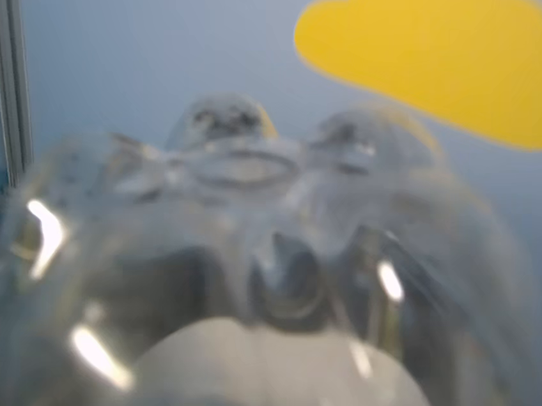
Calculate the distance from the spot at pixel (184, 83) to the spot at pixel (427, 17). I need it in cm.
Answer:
28.8 cm
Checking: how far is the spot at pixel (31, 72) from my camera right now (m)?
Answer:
0.671 m
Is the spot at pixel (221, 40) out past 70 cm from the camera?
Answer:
No
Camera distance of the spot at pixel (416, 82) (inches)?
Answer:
15.3 in
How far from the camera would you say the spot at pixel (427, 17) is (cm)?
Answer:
36.2 cm
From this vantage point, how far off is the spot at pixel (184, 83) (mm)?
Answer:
520 mm
